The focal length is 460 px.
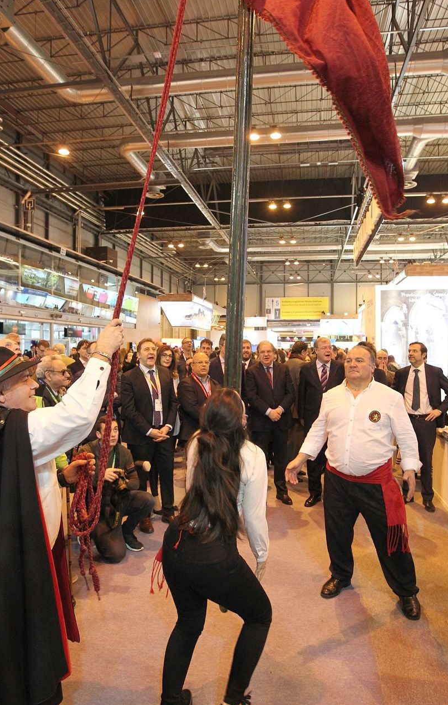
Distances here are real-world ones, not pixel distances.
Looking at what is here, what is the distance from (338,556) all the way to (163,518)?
189 cm

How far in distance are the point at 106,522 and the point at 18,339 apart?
2.88 m

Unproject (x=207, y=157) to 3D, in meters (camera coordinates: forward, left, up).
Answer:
(11.11, 0.41, 4.75)

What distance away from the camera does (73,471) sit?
2.24m

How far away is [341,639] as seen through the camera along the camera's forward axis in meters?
2.58

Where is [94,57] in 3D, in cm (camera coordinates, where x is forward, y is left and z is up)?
(592, 167, 382)

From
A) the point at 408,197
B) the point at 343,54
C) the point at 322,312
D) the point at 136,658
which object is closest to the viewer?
the point at 343,54

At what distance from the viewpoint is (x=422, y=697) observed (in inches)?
83.6

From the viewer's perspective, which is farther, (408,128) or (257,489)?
(408,128)

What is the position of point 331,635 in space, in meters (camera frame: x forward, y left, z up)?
(2.61, -0.62, -1.63)

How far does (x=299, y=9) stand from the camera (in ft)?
4.63

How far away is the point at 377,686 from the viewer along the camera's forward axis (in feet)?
7.20

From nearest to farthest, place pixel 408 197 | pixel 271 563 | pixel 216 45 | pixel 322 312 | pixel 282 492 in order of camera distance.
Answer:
pixel 271 563 → pixel 282 492 → pixel 216 45 → pixel 408 197 → pixel 322 312

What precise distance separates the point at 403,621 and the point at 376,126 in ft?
8.98

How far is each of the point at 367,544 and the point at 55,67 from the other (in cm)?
726

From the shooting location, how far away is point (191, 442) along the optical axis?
180cm

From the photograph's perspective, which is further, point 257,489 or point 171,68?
point 257,489

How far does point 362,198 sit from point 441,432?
995 cm

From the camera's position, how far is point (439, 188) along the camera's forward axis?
1294 cm

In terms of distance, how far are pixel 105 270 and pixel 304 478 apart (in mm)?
12286

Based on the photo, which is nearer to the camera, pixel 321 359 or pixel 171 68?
pixel 171 68

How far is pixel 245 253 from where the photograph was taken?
5.59 feet

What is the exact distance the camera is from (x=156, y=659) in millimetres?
2393
